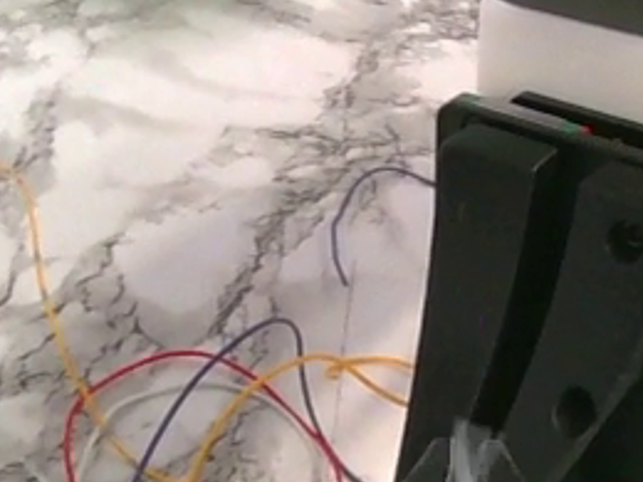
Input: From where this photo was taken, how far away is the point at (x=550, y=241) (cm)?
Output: That's 18.0 cm.
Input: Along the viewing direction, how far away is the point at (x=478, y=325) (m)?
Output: It's about 0.184 m away.
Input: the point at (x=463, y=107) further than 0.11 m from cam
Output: yes
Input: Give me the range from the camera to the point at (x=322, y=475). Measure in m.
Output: 0.338 m, roughly.
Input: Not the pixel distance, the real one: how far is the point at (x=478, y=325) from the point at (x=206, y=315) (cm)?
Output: 20.1 cm
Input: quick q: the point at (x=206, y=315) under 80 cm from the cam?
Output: yes
